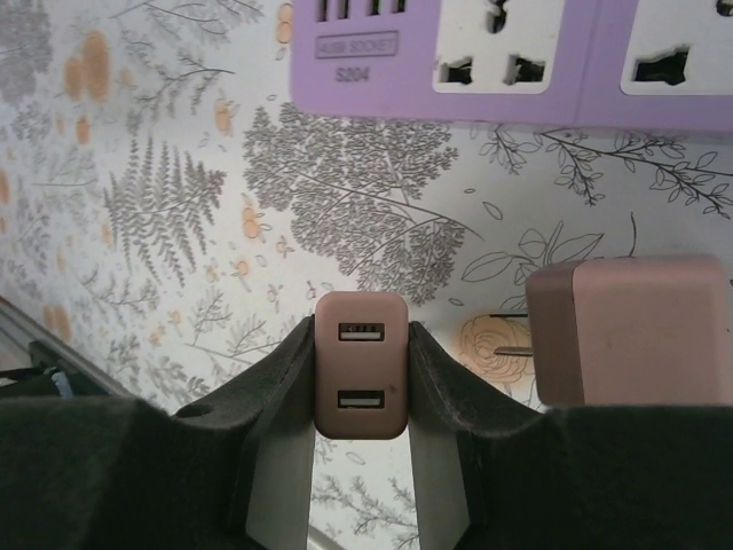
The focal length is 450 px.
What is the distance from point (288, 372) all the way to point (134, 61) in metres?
0.279

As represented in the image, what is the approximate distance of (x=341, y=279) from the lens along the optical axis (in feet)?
0.679

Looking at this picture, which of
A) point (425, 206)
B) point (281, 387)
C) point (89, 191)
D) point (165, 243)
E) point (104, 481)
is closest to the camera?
point (104, 481)

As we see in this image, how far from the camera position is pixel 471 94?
0.407 ft

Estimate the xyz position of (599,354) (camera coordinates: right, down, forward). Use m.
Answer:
(0.061, 0.021, 0.118)

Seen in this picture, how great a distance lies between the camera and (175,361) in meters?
0.318

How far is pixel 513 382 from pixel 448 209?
6.8 centimetres

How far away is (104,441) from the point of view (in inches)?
1.29

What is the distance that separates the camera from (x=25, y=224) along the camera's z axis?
47.1 cm

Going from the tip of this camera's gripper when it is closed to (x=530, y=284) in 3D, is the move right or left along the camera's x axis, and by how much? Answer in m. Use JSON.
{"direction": "right", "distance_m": 0.048}

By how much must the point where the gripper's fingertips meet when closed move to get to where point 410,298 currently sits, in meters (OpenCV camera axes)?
(0.019, -0.009, 0.036)

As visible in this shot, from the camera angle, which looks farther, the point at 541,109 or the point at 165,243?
the point at 165,243

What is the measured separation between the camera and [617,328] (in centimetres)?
11.4

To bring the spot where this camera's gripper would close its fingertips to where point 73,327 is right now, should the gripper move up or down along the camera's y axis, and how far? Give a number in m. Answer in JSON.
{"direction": "down", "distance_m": 0.033}

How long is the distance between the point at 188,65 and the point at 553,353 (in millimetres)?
241

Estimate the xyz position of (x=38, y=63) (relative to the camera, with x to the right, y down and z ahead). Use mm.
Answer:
(-280, -177, 378)

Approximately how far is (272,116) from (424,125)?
86 mm

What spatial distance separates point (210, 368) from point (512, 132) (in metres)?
0.234

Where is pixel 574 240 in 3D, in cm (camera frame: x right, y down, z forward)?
(6.5, -1.1, 14.2)

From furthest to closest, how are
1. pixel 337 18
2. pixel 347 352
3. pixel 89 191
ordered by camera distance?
pixel 89 191, pixel 337 18, pixel 347 352

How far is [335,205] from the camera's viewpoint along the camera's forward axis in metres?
0.202

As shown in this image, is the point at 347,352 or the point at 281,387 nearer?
the point at 281,387

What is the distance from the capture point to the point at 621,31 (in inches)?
3.95

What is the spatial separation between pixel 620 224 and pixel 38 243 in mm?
528

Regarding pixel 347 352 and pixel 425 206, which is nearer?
pixel 347 352

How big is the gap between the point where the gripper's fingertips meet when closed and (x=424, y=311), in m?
0.041

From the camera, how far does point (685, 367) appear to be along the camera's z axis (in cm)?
10.8
